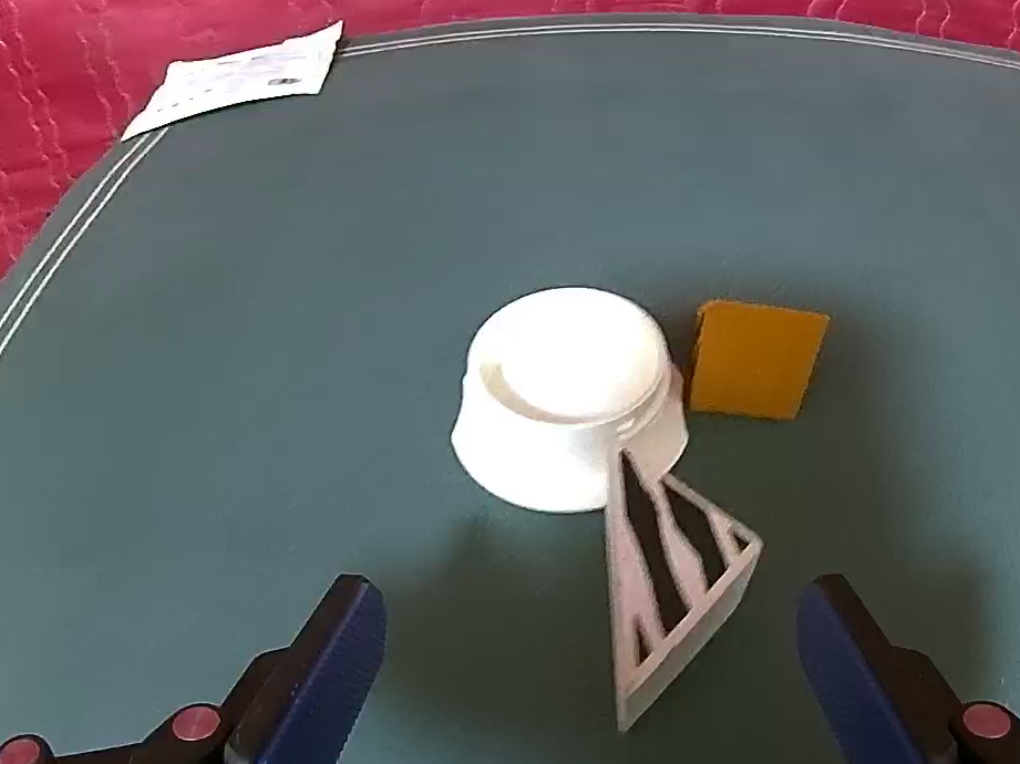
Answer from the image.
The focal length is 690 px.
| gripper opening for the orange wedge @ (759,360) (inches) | 1.3 |
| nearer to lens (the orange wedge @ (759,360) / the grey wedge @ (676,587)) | grey wedge |
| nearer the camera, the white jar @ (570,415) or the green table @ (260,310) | white jar |
